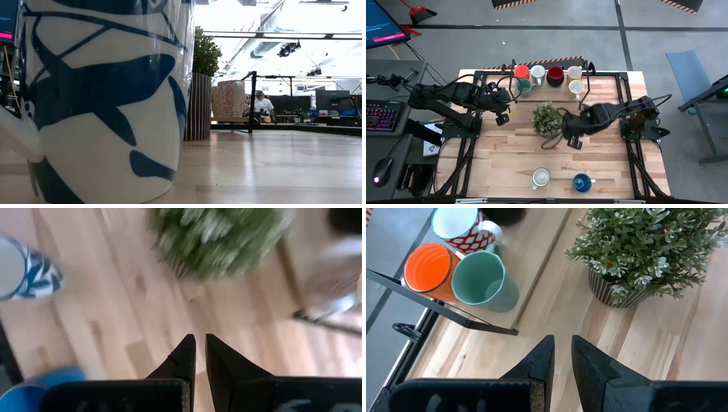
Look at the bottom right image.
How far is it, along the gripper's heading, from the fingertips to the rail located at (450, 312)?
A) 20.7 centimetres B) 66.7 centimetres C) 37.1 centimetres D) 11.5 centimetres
D) 11.5 centimetres
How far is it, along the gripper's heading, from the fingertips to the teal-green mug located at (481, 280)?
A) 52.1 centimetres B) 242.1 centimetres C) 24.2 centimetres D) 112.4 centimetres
C) 24.2 centimetres
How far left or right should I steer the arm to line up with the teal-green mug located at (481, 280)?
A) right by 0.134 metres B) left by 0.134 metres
B) left by 0.134 metres
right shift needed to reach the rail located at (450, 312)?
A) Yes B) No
B) No
